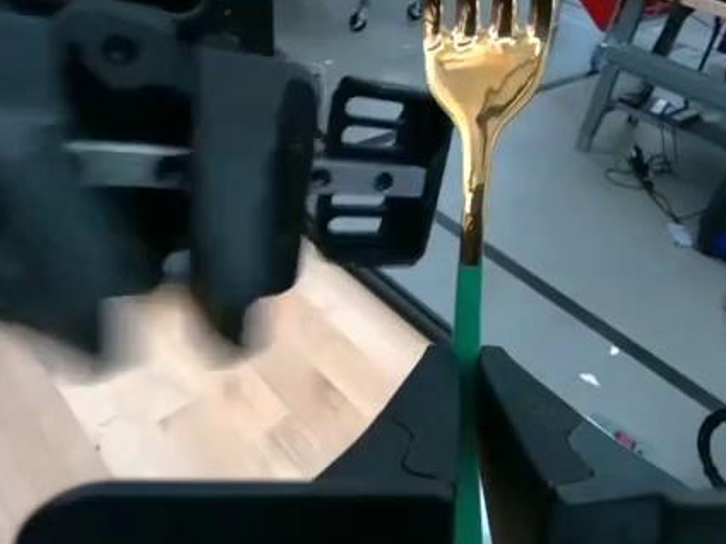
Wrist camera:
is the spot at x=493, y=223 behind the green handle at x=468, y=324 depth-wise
Yes.
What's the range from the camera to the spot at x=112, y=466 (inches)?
I'd estimate 17.9 inches.
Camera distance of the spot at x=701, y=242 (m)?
Somewhere near 2.201 metres.
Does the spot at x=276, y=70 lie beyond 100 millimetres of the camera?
Yes.
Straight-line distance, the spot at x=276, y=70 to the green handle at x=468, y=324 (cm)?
They're about 7.0 centimetres apart.
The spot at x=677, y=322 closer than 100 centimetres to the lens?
No.
